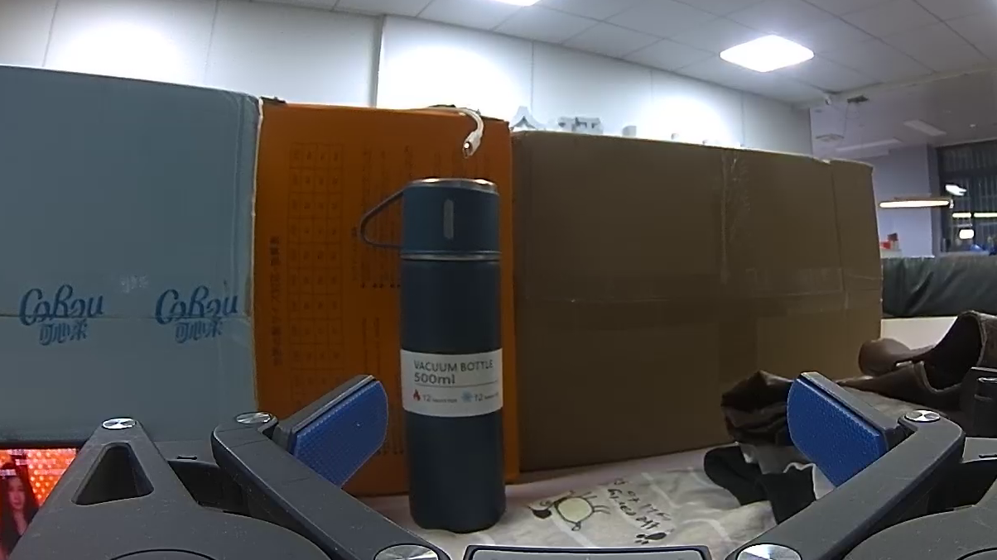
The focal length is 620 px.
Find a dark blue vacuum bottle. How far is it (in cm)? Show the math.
Position in the image: (452, 217)
Opposite edges: (401, 356), (501, 354)
Size in the image = √((501 - 401)² + (356 - 354)²) = 100 px
Physical size ≈ 6.2 cm
Distance = focal length · physical size / size in the image = 620 · 6.2 / 100 = 38.4 cm
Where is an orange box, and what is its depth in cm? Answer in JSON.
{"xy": [323, 289], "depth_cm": 39.6}
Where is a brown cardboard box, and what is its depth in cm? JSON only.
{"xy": [677, 270], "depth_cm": 52.9}
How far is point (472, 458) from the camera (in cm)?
35.3
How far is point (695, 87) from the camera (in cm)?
533.6
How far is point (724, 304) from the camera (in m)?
0.545
